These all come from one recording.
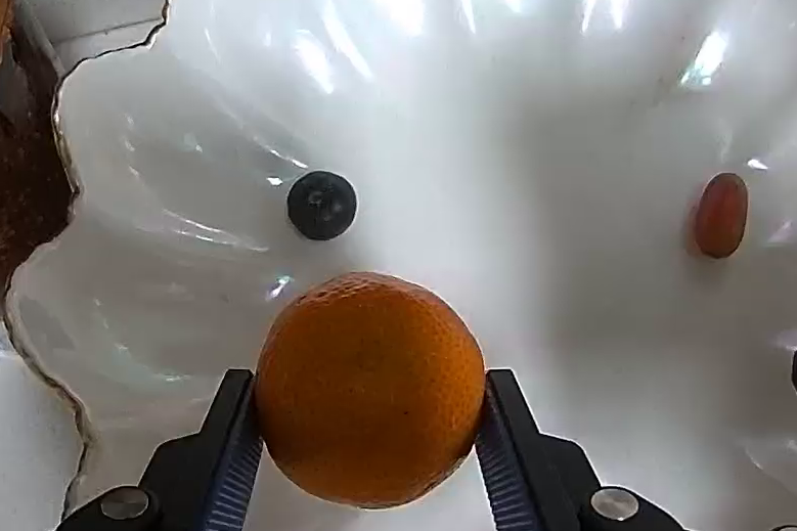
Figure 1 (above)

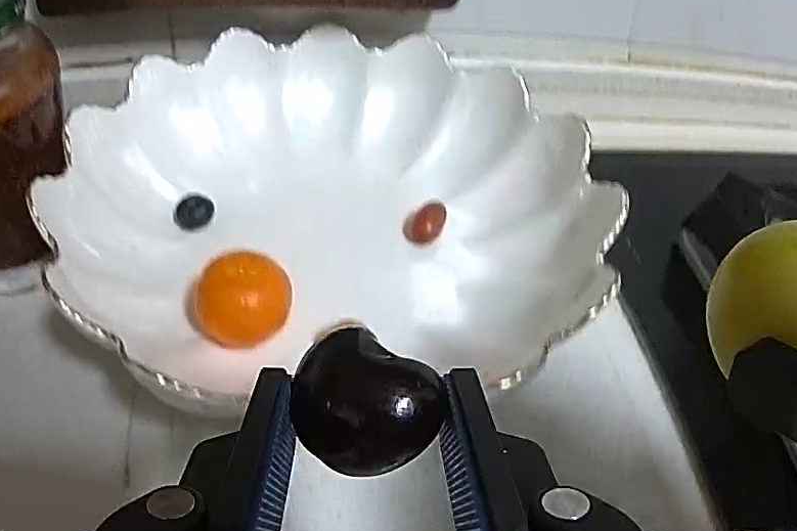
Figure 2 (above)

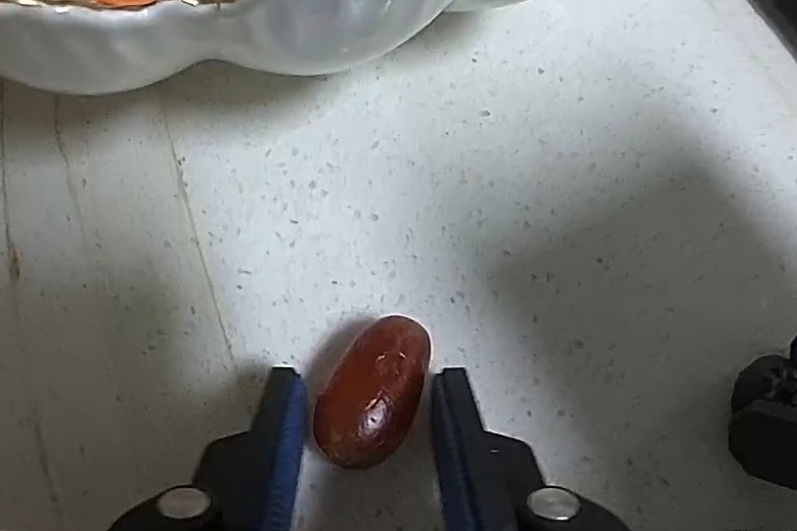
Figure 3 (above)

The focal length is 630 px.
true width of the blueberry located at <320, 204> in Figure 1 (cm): 2.2
